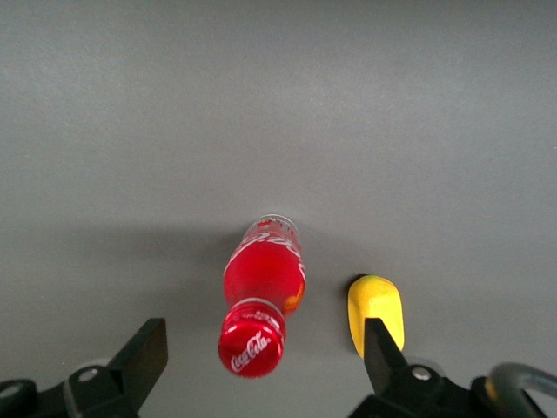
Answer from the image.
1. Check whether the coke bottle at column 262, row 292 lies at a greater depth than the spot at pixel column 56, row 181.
no
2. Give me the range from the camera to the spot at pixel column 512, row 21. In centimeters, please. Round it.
approx. 29 cm
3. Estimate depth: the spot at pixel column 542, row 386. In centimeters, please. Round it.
approx. 26 cm
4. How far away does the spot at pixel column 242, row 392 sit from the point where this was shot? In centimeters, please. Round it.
approx. 34 cm
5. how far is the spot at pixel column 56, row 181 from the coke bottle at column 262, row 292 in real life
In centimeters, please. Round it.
approx. 26 cm
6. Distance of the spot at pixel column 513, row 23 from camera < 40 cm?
yes
